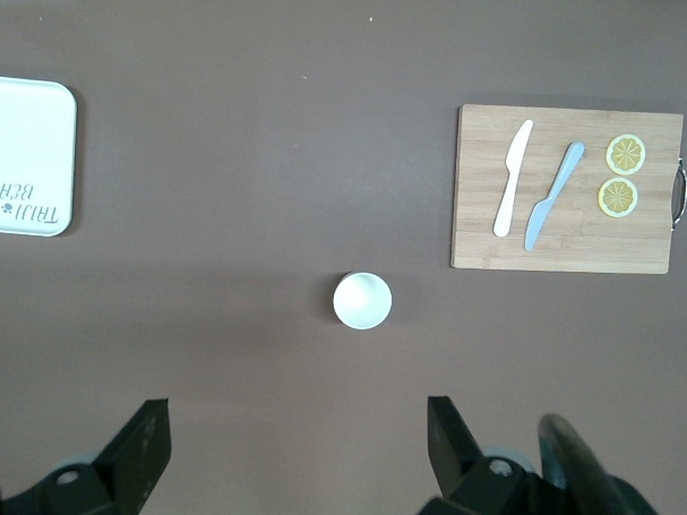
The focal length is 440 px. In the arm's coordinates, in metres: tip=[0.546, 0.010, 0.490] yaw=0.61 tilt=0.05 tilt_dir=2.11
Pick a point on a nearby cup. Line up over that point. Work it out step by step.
Nearby cup: at (362, 299)
Going straight down, the gripper lands at: (316, 262)
Error right in the image ≈ 0.064 m
Error up in the image ≈ -0.043 m
Image right, in the arm's axes = (cos(yaw), sin(yaw)) = (cos(0.61), sin(0.61)) = (0.820, 0.573)
Image up, in the arm's axes = (-sin(yaw), cos(yaw)) = (-0.573, 0.820)
Move = error right × image right + error up × image up = 0.064 × (0.820, 0.573) + (-0.043) × (-0.573, 0.820) = (0.077, 0.001) m
New position = tip + move = (0.546, 0.010) + (0.077, 0.001) = (0.623, 0.011) m
Length of the move = √(0.077² + 0.001²) = 0.077 m
Lined up already (within 0.02 m)? 0.077 ≥ 0.02, so no
